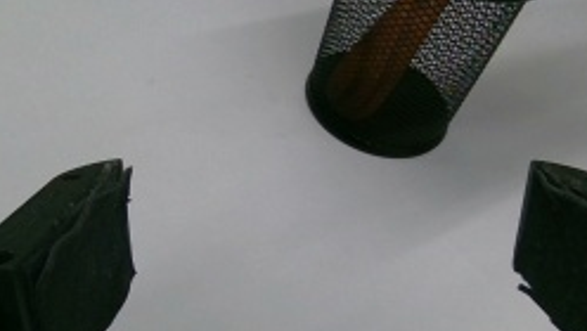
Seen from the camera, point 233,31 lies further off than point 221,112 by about 1.9 inches.
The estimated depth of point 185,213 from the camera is 8.7 inches.
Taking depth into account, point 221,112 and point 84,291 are 7.6 inches apart.
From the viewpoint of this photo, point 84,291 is 3.1 inches away.
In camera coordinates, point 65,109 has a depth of 9.6 inches.
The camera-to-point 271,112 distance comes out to 10.8 inches.
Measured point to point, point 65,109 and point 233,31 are 4.5 inches apart.
